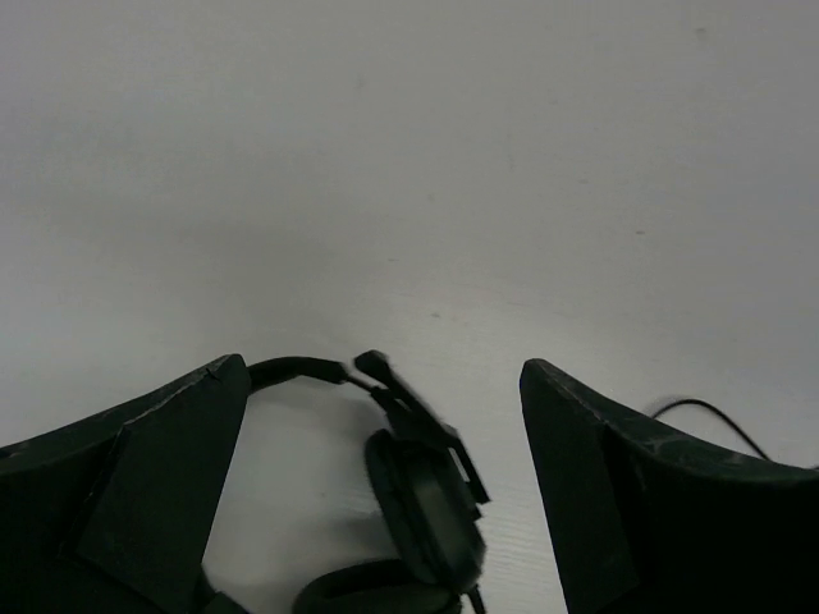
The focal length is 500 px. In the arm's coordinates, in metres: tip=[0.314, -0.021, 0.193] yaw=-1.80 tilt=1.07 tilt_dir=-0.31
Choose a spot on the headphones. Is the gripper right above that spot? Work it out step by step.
Headphones: pixel (428, 486)
Where the gripper would land: (351, 385)
Offset right in the image ≈ 0.038 m
Offset up in the image ≈ -0.053 m
Image right, in the arm's axes = (cos(yaw), sin(yaw)) = (cos(-1.80), sin(-1.80)) = (-0.227, -0.974)
Image up, in the arm's axes = (-sin(yaw), cos(yaw)) = (0.974, -0.227)
Move = offset right · image right + offset up · image up = 0.038 · (-0.227, -0.974) + (-0.053) · (0.974, -0.227) = (-0.060, -0.025) m
Goal = tip + move = (0.314, -0.021) + (-0.060, -0.025) = (0.254, -0.046) m
Length of the move = √((-0.060)² + (-0.025)²) = 0.065 m
Lined up (within 0.02 m)? 0.065 ≥ 0.02, so no
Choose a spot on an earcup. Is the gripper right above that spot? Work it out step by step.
Earcup: pixel (381, 587)
Where the gripper would land: (351, 385)
Offset right in the image ≈ 0.016 m
Offset up in the image ≈ -0.104 m
Image right, in the arm's axes = (cos(yaw), sin(yaw)) = (cos(-1.80), sin(-1.80)) = (-0.227, -0.974)
Image up, in the arm's axes = (-sin(yaw), cos(yaw)) = (0.974, -0.227)
Move = offset right · image right + offset up · image up = 0.016 · (-0.227, -0.974) + (-0.104) · (0.974, -0.227) = (-0.105, 0.008) m
Goal = tip + move = (0.314, -0.021) + (-0.105, 0.008) = (0.209, -0.013) m
Length of the move = √((-0.105)² + 0.008²) = 0.105 m
Lined up (within 0.02 m)? 0.105 ≥ 0.02, so no
